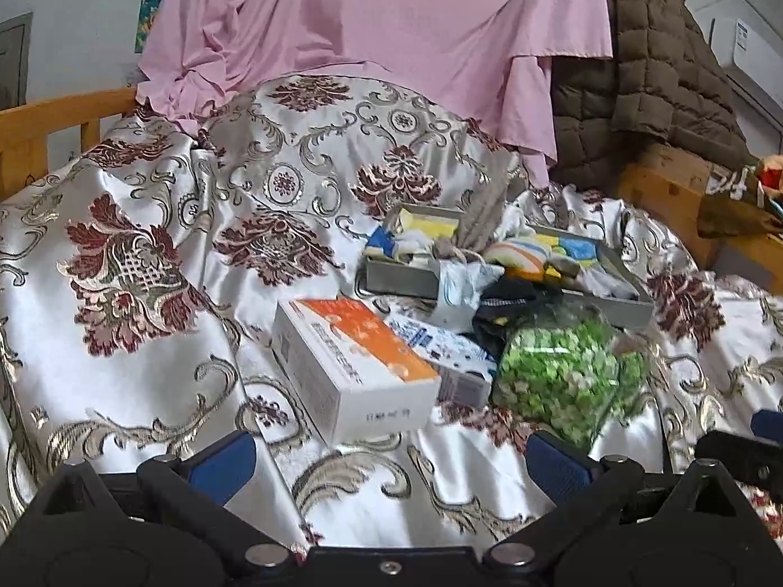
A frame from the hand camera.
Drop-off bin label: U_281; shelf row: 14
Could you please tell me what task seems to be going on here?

Possibly sorting or picking up assorted items

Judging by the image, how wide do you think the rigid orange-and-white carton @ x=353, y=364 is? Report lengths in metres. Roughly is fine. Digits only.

0.08

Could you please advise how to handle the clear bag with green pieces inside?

Grip it gently and avoid tearing the plastic

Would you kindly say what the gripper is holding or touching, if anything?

Nothing; the jaws look open and empty

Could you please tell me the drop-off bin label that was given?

The drop-off bin label is U_281.

